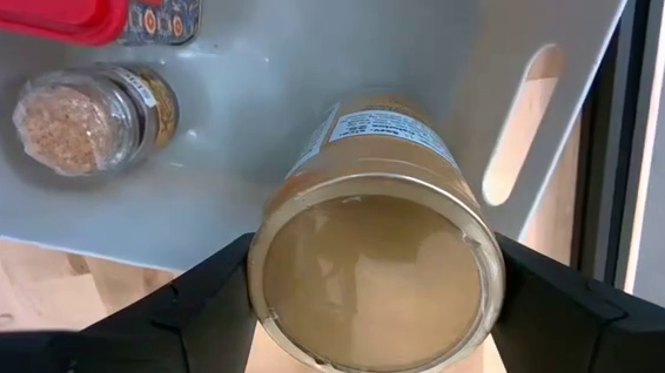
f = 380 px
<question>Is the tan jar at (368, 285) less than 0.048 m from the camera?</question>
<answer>No.</answer>
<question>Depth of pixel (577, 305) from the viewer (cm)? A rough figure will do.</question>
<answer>Approx. 6 cm.</answer>
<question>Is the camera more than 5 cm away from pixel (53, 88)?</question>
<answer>Yes.</answer>
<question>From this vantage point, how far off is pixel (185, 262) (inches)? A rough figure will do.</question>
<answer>Approx. 5 in.</answer>
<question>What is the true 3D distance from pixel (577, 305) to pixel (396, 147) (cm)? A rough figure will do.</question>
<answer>Approx. 5 cm.</answer>
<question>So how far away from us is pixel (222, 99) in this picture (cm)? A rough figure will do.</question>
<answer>Approx. 18 cm.</answer>
